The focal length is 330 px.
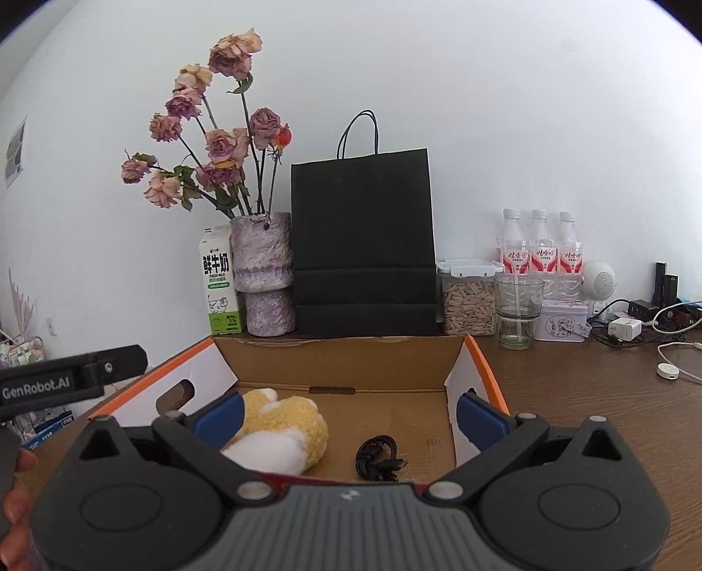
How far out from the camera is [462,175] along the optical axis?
579mm

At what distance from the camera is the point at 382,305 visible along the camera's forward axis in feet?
1.860

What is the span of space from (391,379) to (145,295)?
2.688 feet

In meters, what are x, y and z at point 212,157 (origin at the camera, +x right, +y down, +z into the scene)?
(-0.233, -0.266, 0.462)

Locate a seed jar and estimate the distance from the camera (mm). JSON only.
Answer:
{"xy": [468, 299], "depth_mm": 537}

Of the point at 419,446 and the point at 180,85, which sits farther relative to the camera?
the point at 180,85

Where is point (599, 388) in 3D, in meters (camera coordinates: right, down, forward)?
(0.318, 0.092, 0.324)

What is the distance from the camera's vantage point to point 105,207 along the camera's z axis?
79.7 cm

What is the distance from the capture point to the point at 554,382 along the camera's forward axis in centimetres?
36.3

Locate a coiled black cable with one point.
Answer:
[378,453]

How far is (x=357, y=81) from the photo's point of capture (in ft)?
1.853

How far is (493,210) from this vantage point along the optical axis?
584 mm

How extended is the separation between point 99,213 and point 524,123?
4.057ft

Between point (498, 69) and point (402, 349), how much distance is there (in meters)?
0.627

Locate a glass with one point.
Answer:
(518, 310)

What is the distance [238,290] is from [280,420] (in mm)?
438

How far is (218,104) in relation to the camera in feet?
2.091

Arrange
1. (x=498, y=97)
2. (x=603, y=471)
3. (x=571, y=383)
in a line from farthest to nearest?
(x=498, y=97) > (x=571, y=383) > (x=603, y=471)

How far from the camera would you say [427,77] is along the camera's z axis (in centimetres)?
53.2

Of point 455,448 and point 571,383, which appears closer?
point 455,448
